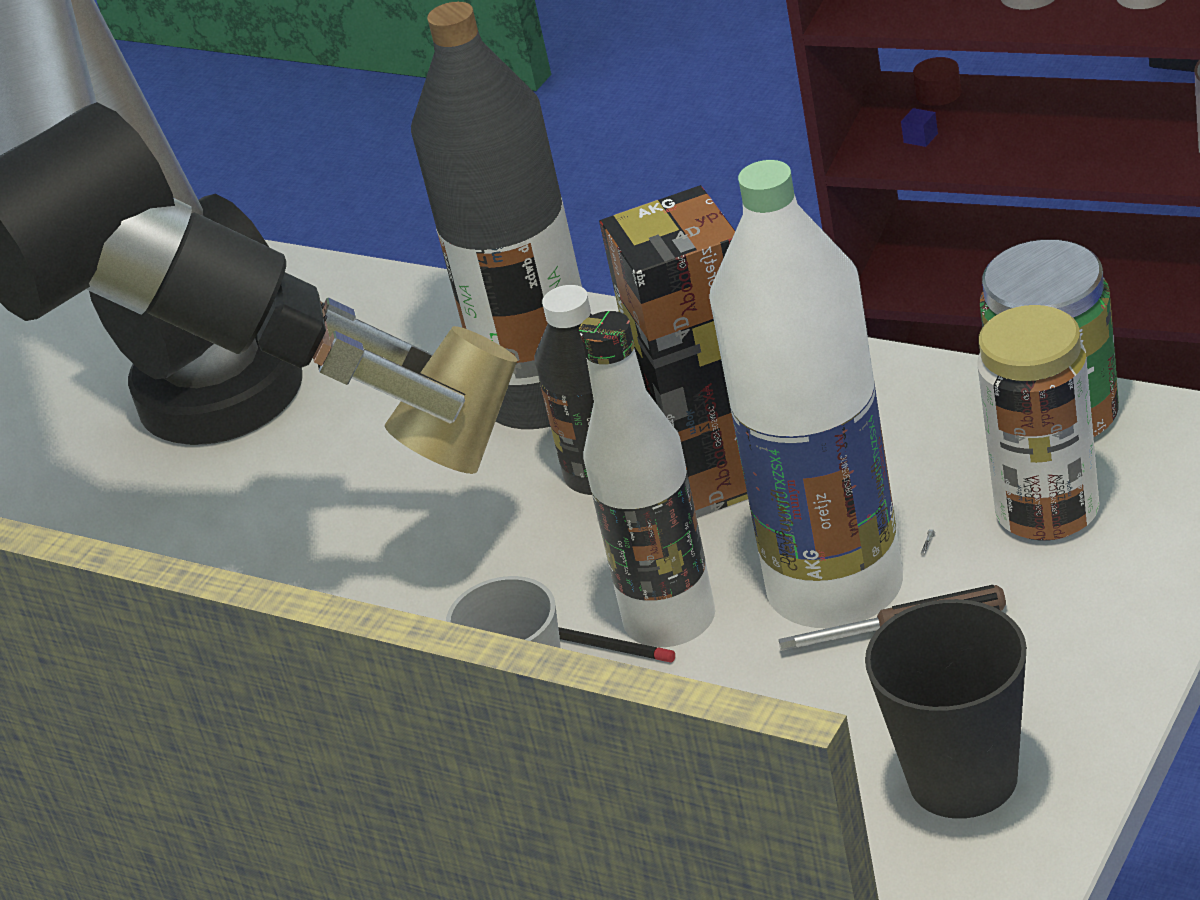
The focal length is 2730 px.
Prompt: Give the 3D distance separating the bottle seen at 642,495 and the surface at 1009,416.
Response: Roughly 23 cm in a straight line.

Prompt: Depth reading at the cup seen at 946,671?
Response: 158 cm from the camera.

Prompt: Find the distance between the bottle seen at 642,495 and the camera.
Response: It's 165 cm away.

Prompt: Can you tell me whether the jar seen at 1038,422 or the surface at 938,233 is closer to the camera?
Response: Looks like the jar seen at 1038,422.

Prompt: Tell me the distance from the viewpoint to the surface at 997,710.
Response: I'd estimate 150 cm.

Prompt: Estimate the camera's range to the surface at 1009,416.
Response: Roughly 167 cm.

Prompt: Say the depth of the box seen at 680,330.
Response: 173 cm or so.

